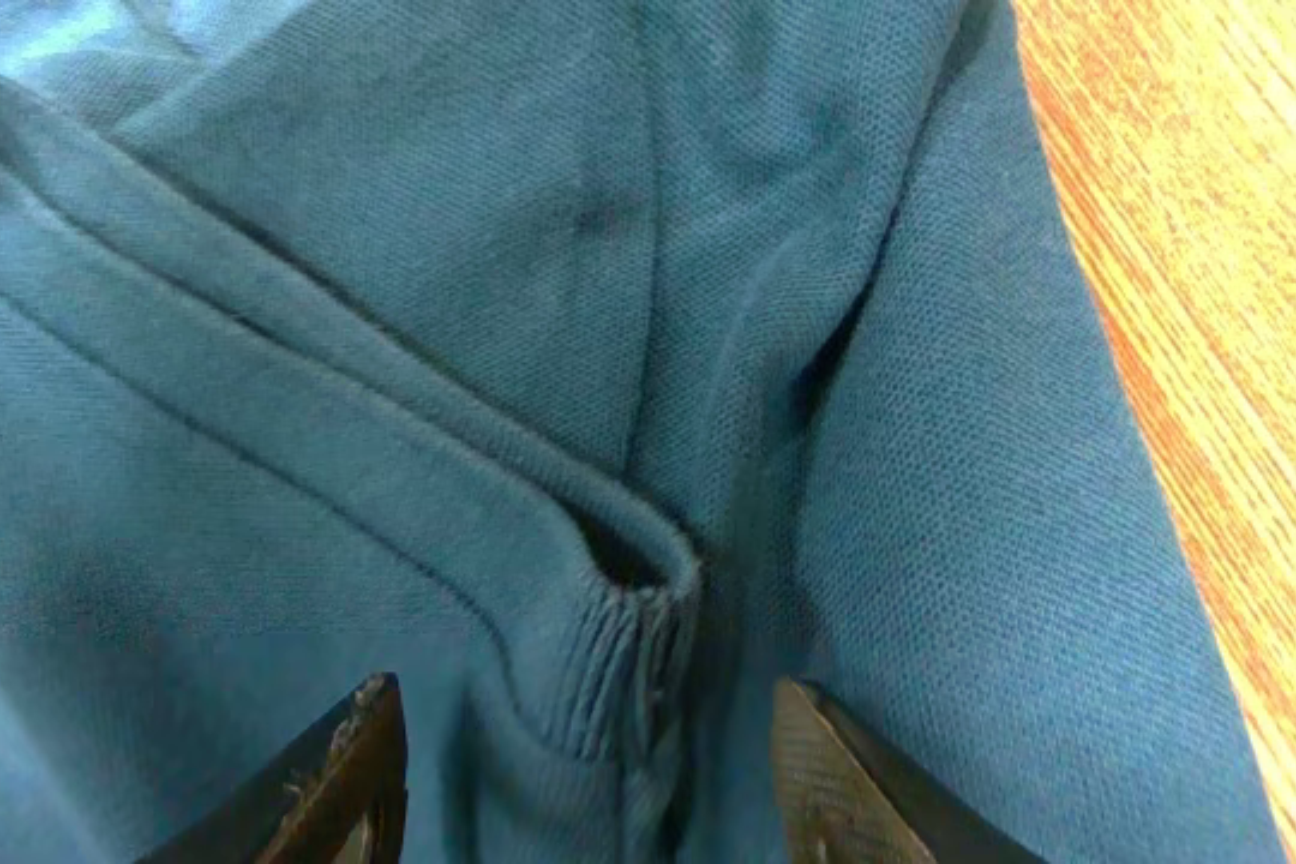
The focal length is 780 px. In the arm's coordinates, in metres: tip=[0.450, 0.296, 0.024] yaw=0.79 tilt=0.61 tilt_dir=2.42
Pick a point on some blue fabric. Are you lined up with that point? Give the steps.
Blue fabric: pixel (488, 346)
Going straight down, the gripper lands at: (606, 711)
Offset right in the picture ~ -0.019 m
Offset up in the picture ~ 0.050 m
Picture right, in the arm's axes = (cos(yaw), sin(yaw)) = (cos(0.79), sin(0.79)) = (0.704, 0.710)
Picture up, in the arm's axes = (-sin(yaw), cos(yaw)) = (-0.710, 0.704)
Move = offset right * picture right + offset up * picture up = -0.019 * (0.704, 0.710) + 0.050 * (-0.710, 0.704) = (-0.049, 0.022) m
Goal = tip + move = (0.450, 0.296) + (-0.049, 0.022) = (0.401, 0.318) m
Distance to move = sqrt((-0.049)**2 + 0.022**2) = 0.054 m
Lined up (within 0.02 m)? 0.054 >= 0.02, so no
